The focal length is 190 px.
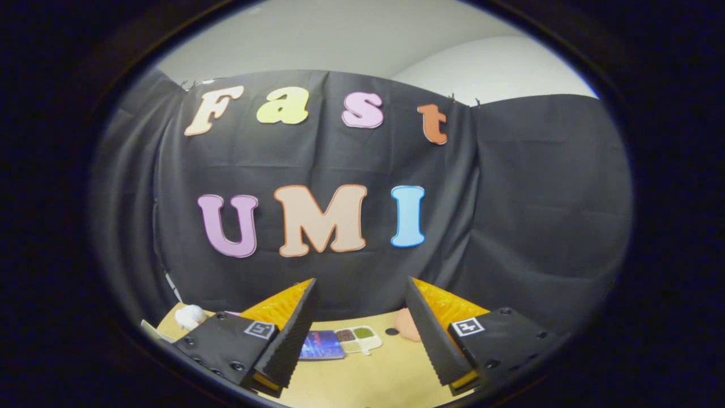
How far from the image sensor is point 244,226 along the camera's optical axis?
0.666 m

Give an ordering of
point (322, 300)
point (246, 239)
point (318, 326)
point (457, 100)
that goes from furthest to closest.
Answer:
point (457, 100) → point (322, 300) → point (246, 239) → point (318, 326)

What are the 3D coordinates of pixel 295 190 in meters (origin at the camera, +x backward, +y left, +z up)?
(-0.718, 0.295, 0.101)

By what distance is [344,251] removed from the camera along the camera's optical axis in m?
0.805

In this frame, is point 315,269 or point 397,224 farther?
point 397,224

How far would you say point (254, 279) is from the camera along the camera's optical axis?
2.276ft

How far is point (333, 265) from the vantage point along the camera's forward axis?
792 mm

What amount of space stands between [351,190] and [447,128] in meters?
0.799

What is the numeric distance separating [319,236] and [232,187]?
458mm

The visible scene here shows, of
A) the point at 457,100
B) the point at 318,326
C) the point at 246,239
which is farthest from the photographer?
the point at 457,100

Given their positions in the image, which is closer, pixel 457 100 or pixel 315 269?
pixel 315 269

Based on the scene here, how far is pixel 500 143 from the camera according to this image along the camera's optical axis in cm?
82.5

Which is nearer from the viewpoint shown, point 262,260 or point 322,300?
point 262,260

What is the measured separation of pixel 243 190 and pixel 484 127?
4.676ft

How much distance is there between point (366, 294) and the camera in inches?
32.93

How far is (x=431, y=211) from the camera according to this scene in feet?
3.127

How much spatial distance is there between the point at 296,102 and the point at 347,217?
67.4 cm

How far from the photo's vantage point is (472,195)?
0.978 meters

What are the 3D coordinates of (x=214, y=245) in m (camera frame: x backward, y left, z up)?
(-0.625, 0.703, -0.180)

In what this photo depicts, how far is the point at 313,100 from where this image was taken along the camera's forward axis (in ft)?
2.301

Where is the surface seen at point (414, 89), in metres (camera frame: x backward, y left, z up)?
(-0.904, -0.293, 0.881)

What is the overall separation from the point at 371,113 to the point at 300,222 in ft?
2.293

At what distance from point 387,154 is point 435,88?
51.86 inches
